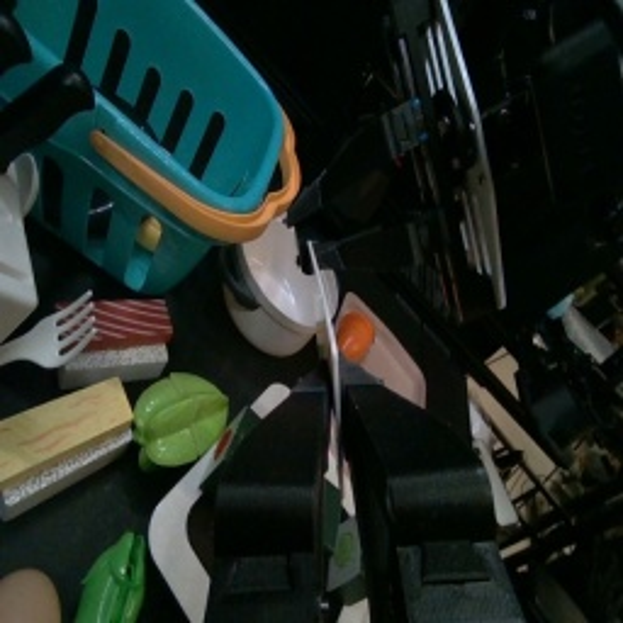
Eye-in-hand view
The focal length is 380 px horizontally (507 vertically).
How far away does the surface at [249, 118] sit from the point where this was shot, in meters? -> Approx. 0.314 meters.
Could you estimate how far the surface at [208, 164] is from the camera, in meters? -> Approx. 0.339 meters.
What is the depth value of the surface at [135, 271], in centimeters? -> Approx. 27.3 centimeters.
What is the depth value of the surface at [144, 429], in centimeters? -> Approx. 22.2 centimeters.
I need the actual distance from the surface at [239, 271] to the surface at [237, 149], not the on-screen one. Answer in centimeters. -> Approx. 8.5 centimeters.
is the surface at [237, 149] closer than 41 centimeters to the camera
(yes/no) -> Yes.
